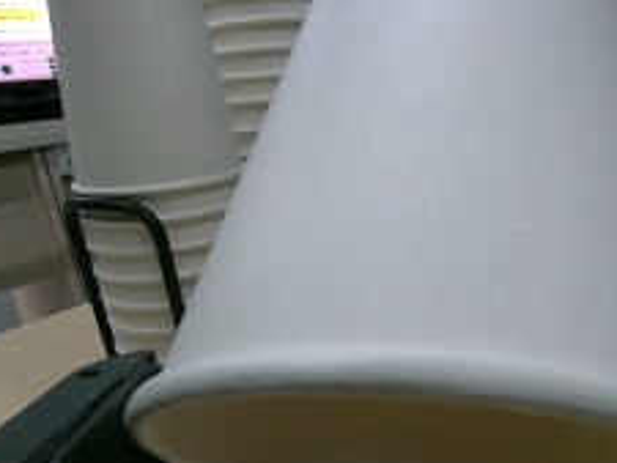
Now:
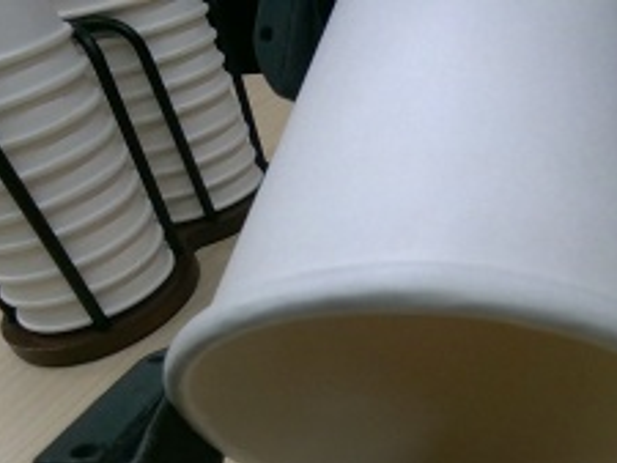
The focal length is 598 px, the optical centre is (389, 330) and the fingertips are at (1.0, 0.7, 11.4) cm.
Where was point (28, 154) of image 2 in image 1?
[190, 259]
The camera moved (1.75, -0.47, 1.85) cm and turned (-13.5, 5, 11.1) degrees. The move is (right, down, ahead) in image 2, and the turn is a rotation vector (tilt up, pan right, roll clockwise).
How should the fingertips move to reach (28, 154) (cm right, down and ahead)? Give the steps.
Same point in image 1: (190, 259)
Lens distortion: small
With the camera's turn undone = (190, 259) rotated by (13.5, -5, -11.1) degrees = (93, 154)
Parallax in x = 93 - 28 = 65 px
Pixels from centre = 93 - 389 = -296 px
Depth = (focal length * move right - pixels from centre * move ahead) / parallax = (598 * 1.75 - (-296) * 1.85) / 65 = (1046.5 - (-547.6)) / 65 = 1594.1 / 65 = 24.5 cm
Right of the camera ~ -14.9 cm
Down from the camera ~ -7.3 cm
Offset = (right, down, depth) - fingertips = (-14.9, -7.3, 24.5) - (1.0, 0.7, 11.4) = (-15.9, -8.0, 13.1) cm
Between the fingers? no
